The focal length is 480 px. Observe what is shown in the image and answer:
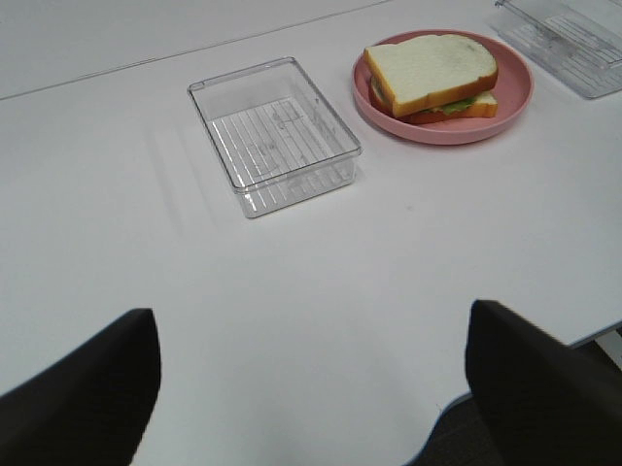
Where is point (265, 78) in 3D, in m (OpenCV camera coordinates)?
(-0.053, -0.162, 0.581)

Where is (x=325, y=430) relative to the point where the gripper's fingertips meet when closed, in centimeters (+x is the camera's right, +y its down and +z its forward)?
(1.1, 12.3, 22.0)

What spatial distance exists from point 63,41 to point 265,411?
0.647 metres

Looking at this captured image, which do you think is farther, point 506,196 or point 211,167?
point 211,167

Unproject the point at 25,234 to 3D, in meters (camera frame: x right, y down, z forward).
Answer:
(-0.279, 0.022, 0.476)

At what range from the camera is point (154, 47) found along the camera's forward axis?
706mm

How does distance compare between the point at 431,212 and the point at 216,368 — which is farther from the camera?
the point at 431,212

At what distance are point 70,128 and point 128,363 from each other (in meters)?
0.561

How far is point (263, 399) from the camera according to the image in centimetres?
35.7

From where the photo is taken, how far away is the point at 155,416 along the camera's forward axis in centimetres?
35.3

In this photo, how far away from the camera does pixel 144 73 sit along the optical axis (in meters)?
0.660

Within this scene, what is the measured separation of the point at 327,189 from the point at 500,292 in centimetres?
19.0

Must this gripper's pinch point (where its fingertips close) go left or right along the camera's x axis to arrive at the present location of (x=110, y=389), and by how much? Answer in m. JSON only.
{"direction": "left", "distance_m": 0.038}

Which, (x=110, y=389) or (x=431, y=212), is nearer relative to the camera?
(x=110, y=389)

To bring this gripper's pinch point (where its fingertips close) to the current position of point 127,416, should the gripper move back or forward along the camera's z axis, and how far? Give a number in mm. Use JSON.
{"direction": "back", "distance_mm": 19}

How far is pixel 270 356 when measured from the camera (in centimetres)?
37.8

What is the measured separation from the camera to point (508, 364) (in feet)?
0.324

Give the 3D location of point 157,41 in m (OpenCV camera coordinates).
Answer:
(-0.224, -0.253, 0.716)

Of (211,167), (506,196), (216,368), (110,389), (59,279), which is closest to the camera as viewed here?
(110,389)

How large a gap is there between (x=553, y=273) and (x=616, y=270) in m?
0.054

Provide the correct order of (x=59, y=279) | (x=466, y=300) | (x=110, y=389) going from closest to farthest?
(x=110, y=389)
(x=466, y=300)
(x=59, y=279)

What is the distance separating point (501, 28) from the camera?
2.221 ft

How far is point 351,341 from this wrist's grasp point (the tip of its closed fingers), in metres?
0.275

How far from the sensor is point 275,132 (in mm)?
565

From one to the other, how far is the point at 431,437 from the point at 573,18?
2.066 feet

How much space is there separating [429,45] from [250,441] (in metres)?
0.467

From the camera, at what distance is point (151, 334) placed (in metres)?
0.114
